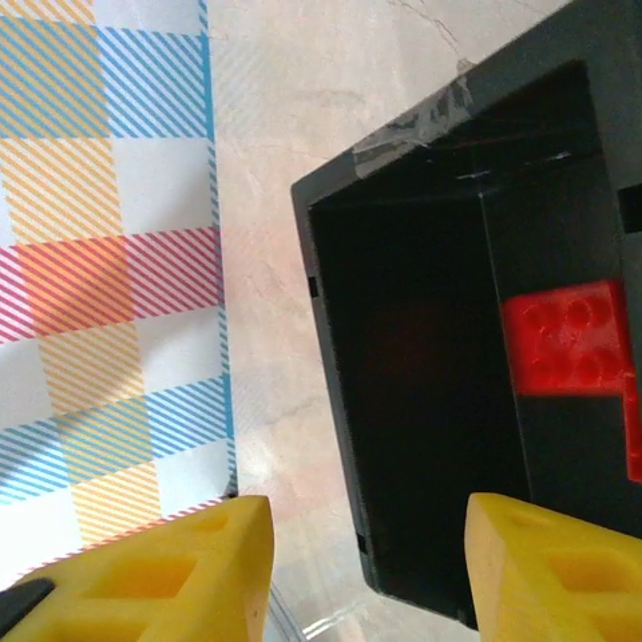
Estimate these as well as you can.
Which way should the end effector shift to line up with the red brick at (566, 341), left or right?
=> right
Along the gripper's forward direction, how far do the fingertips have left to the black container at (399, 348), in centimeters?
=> ~9.5 cm
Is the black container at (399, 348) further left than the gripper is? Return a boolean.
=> false
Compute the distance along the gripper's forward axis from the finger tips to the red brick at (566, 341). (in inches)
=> ~2.9 in
